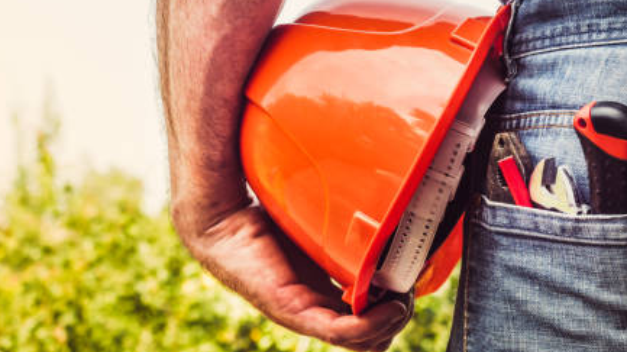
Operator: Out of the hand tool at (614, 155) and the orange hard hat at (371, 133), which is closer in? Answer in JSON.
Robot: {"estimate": "hand tool"}
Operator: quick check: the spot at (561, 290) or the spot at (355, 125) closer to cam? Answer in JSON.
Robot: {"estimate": "spot at (561, 290)"}
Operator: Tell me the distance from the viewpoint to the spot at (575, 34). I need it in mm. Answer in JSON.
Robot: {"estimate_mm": 724}
